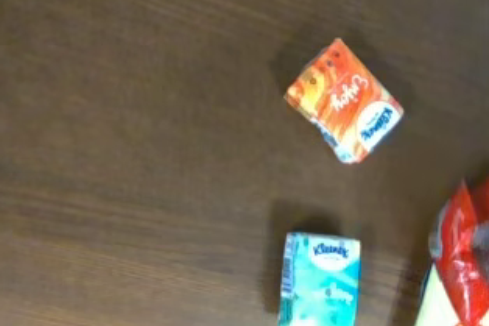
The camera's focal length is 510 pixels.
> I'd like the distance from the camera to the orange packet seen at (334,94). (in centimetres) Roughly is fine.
36 centimetres
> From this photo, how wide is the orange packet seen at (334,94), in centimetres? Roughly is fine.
5 centimetres
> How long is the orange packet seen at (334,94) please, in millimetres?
74 millimetres
